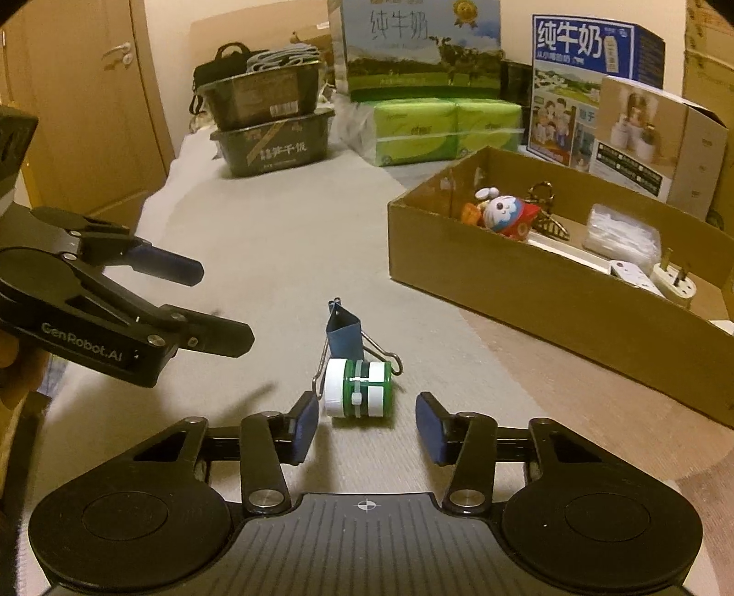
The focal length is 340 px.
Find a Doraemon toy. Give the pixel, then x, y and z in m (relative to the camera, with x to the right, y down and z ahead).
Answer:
(504, 212), at (0.116, -0.089, 0.265)

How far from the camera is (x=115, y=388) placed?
19.9 centimetres

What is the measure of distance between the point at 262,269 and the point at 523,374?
227 millimetres

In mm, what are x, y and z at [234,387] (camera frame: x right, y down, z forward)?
(-83, 44, 200)

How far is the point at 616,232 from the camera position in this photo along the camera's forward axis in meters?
0.265

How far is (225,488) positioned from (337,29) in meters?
0.583

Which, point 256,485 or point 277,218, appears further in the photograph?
point 277,218

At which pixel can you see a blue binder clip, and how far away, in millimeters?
[345,338], 180 millimeters

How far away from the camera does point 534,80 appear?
0.443 meters

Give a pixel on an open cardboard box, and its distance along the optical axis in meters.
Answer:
(504, 284), 0.204 meters

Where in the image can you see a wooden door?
(83, 91)

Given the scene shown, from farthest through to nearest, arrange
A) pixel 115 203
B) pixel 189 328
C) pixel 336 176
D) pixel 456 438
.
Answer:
pixel 115 203 > pixel 336 176 > pixel 189 328 > pixel 456 438

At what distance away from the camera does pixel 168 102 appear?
45.62 inches

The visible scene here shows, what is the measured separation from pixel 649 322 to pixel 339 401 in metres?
0.180

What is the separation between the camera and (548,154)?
1.617 feet

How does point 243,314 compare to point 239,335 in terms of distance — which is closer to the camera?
point 239,335

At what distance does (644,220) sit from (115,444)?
1.661 feet

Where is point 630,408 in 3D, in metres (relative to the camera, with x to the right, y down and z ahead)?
(0.164, 0.057, 0.162)

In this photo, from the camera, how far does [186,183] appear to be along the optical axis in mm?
522

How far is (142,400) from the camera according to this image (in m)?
0.192

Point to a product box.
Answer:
[642,137]

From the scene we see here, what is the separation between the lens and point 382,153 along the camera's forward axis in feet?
1.491
